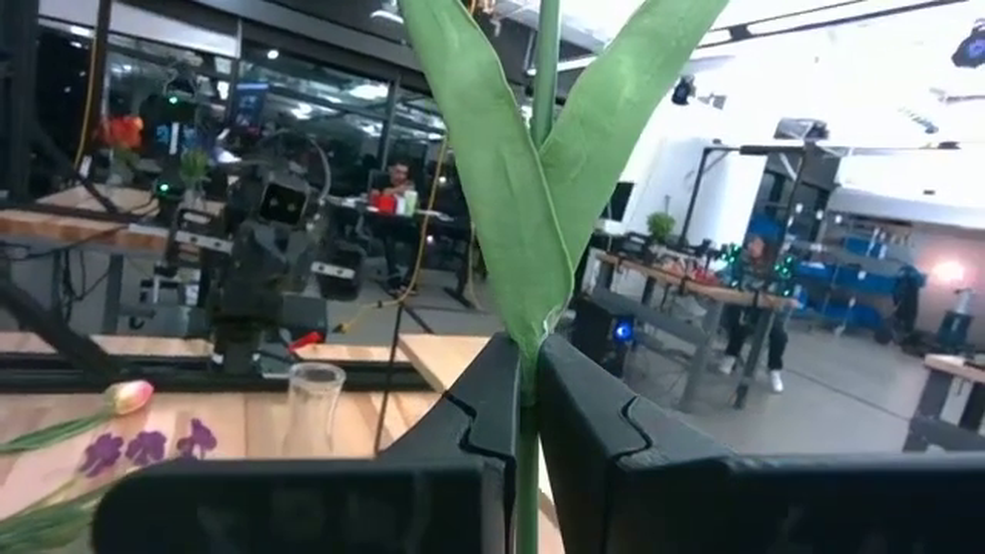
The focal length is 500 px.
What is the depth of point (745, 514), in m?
0.035
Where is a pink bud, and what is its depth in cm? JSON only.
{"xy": [128, 394], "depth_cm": 53.7}
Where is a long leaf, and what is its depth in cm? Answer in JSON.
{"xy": [624, 83], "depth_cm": 10.5}
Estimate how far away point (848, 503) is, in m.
0.035
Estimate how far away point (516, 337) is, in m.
0.097
